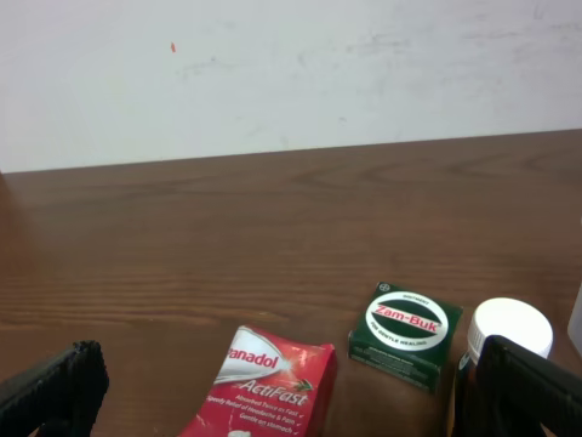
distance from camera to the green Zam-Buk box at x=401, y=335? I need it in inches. about 10.5 inches
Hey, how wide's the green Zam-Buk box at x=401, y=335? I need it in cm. about 6.0 centimeters
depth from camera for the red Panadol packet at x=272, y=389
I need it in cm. about 23.2 centimeters
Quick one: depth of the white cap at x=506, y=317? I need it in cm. about 16.5 centimeters
